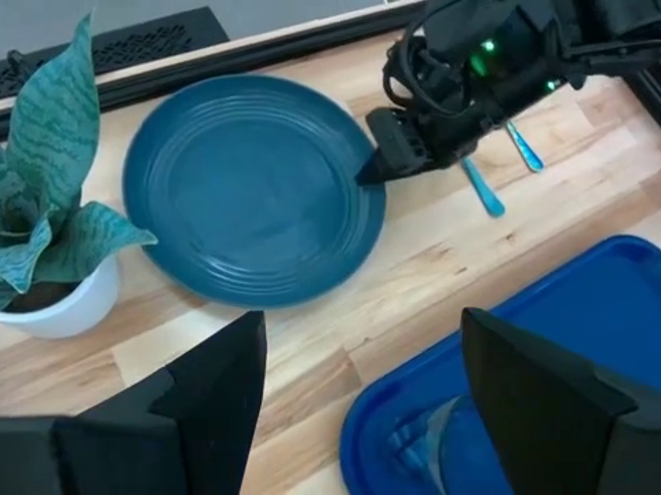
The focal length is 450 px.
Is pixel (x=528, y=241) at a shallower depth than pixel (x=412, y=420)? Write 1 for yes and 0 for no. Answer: 0
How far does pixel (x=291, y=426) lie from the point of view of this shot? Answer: The distance between the camera and pixel (x=291, y=426) comes out to 0.391 m.
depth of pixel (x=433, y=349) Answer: The photo places pixel (x=433, y=349) at a depth of 0.422 m.
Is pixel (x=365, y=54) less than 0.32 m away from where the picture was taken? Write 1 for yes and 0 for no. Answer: 0
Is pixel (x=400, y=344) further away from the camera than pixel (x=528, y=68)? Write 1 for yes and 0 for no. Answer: 1
